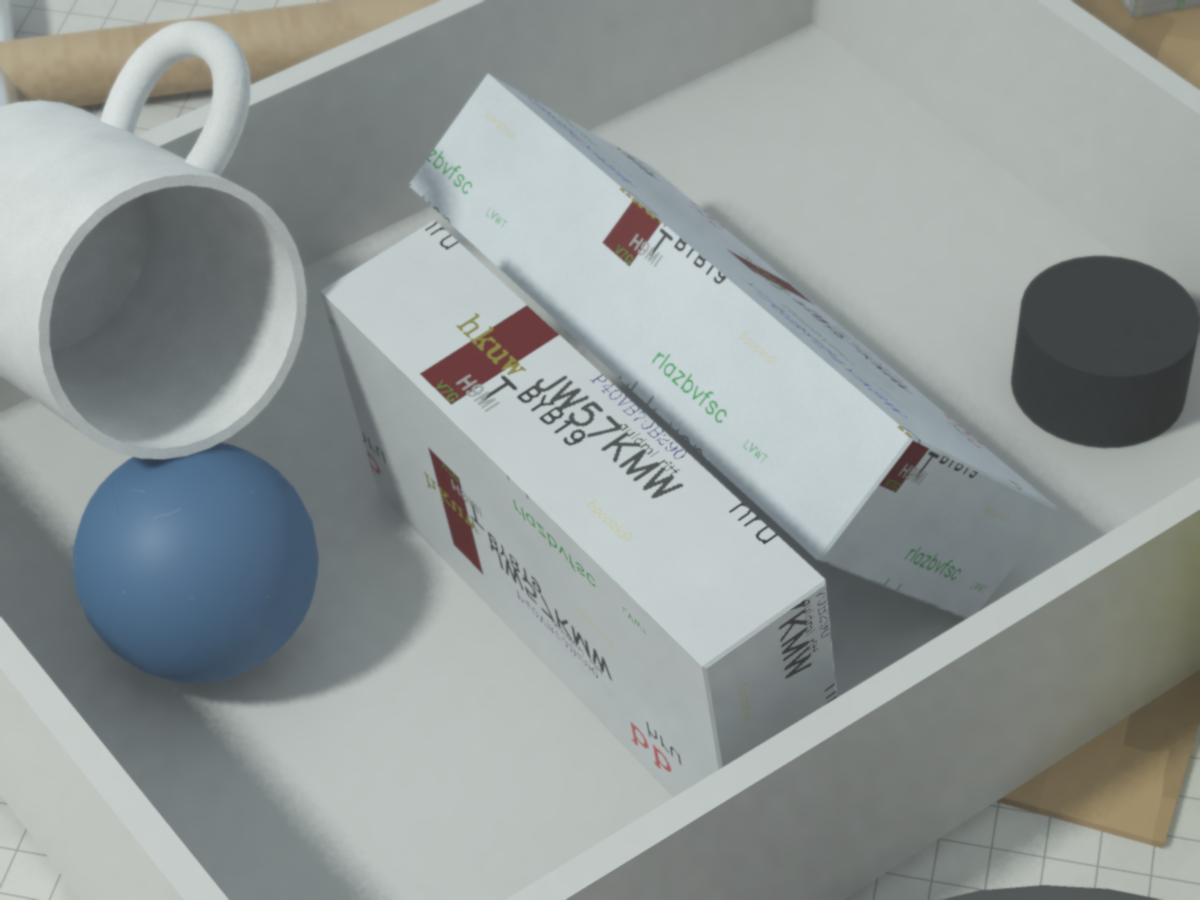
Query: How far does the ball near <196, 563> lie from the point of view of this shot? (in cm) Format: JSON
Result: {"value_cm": 76.3}
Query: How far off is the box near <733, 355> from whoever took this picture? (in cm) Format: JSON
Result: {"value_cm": 78.0}
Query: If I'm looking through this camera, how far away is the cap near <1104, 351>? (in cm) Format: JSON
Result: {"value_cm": 85.7}
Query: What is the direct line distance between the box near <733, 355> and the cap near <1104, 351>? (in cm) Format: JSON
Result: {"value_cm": 13.7}
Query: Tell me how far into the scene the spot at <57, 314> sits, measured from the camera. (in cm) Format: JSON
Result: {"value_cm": 84.8}
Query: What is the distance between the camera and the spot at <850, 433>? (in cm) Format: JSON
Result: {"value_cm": 75.4}
